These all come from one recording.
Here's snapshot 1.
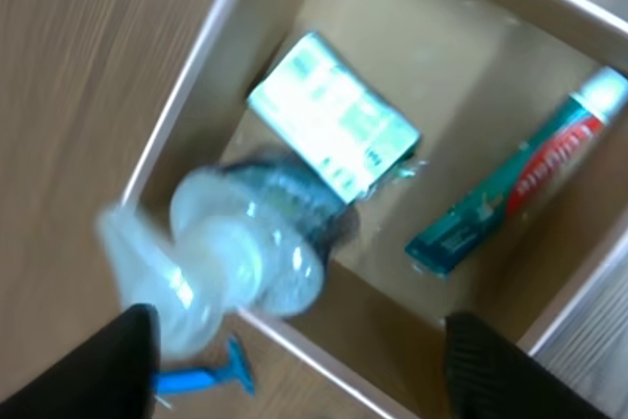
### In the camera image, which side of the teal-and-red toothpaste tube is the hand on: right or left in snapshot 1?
left

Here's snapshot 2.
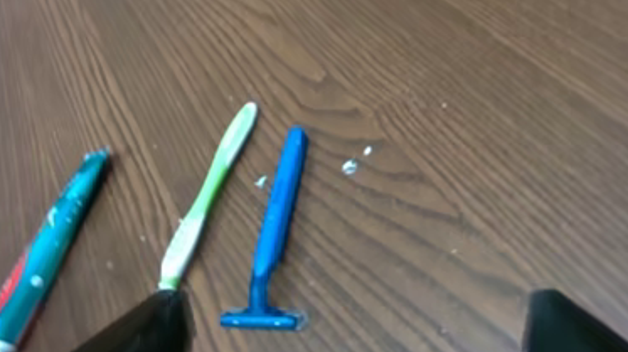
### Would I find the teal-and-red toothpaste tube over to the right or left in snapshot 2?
left

